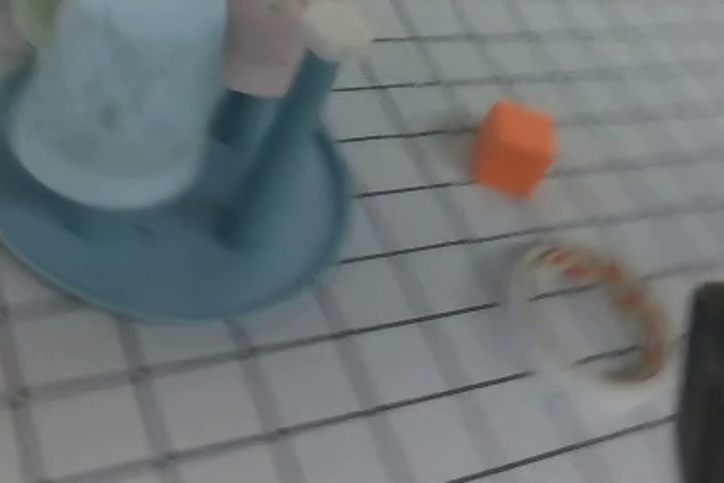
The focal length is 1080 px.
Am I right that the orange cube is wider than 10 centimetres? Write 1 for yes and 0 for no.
0

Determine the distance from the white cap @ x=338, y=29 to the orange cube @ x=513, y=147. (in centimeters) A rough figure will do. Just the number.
20

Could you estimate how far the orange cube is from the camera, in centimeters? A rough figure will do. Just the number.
60

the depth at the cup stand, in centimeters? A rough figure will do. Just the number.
52

